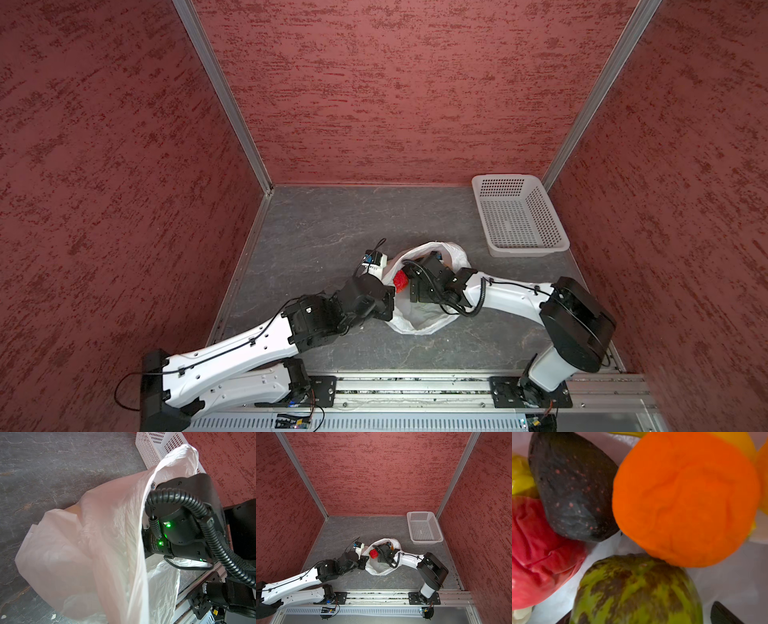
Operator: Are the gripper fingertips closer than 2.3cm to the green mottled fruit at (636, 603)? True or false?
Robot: False.
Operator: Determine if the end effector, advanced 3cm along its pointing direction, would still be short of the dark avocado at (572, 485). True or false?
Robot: False.
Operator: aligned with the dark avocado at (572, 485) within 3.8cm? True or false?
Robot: False.
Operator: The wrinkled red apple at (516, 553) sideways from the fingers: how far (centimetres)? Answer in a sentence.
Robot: I need to move sideways to line up with the wrinkled red apple at (516, 553), and the move is 7.6cm to the left.
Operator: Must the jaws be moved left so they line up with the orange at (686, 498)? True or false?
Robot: False.
